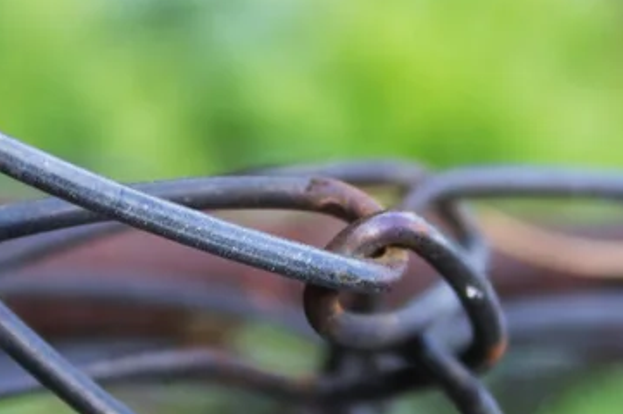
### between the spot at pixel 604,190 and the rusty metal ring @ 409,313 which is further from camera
Farther: the spot at pixel 604,190

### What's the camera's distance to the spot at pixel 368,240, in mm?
Close to 140 mm.

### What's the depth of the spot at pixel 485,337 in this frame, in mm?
159 mm or so.

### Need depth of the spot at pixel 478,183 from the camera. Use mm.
Around 184 mm.

